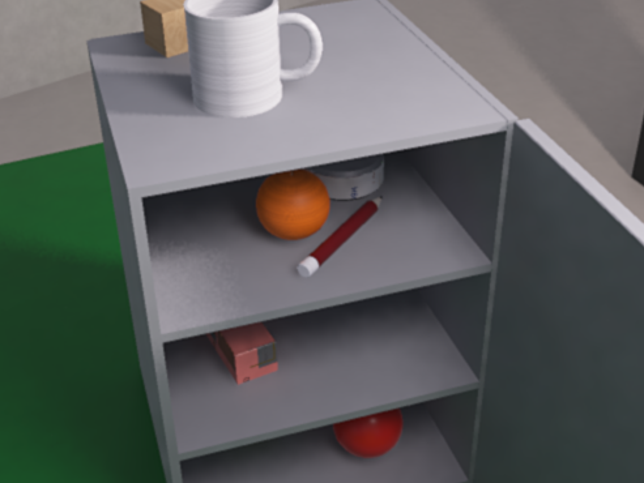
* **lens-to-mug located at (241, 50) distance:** 29 inches
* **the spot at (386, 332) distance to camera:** 39 inches
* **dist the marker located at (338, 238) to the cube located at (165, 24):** 10 inches
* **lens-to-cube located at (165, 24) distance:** 34 inches
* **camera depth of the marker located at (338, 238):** 34 inches
